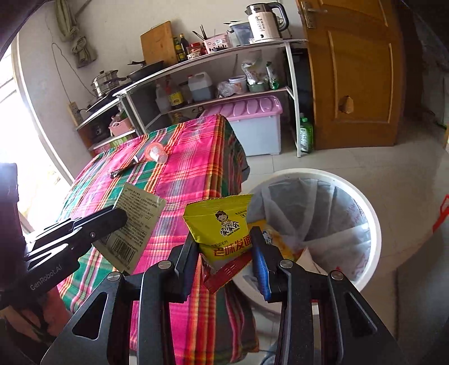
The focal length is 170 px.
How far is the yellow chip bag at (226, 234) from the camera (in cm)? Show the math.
Actual size ≈ 4.9 cm
Opposite edges: (215, 198), (238, 272)
Size in the image = √((238 - 215)² + (272 - 198)²) = 77 px
Depth = focal length · actual size / size in the image = 170 · 4.9 / 77 = 10.8 cm
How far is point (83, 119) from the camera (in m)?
1.075
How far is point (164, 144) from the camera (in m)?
0.432
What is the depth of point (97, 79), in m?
0.868
